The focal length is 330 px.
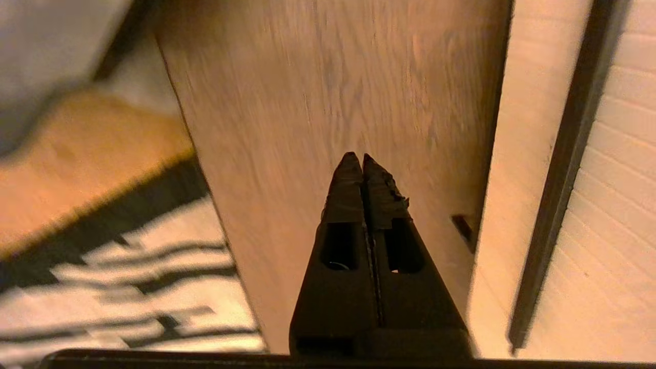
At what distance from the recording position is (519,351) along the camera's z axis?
40.4 centimetres

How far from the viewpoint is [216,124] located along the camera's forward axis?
513 millimetres

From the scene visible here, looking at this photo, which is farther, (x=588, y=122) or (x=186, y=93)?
(x=186, y=93)

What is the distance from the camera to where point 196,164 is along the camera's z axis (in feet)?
1.787

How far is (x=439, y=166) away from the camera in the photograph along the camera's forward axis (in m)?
0.573

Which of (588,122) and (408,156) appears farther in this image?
(408,156)

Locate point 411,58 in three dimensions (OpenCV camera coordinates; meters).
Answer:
(0.119, -0.185, 0.477)

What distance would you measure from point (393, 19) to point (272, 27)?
166 millimetres

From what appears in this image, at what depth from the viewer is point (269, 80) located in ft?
1.590

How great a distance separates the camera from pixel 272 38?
17.98 inches

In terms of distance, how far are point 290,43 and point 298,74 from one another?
44 mm

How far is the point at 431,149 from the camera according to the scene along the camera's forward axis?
55.6 cm

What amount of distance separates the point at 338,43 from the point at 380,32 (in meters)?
0.060

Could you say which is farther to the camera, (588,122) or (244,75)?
(244,75)

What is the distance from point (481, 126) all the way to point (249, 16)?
39.3 centimetres

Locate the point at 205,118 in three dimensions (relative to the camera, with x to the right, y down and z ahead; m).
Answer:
(-0.191, -0.104, 0.508)

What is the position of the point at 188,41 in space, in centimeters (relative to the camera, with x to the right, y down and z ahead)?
(-19.6, -20.0, 45.5)

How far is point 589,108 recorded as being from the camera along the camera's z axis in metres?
0.243

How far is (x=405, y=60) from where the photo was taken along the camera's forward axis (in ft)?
1.571

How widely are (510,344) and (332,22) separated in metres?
0.488

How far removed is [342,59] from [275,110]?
12.5 cm
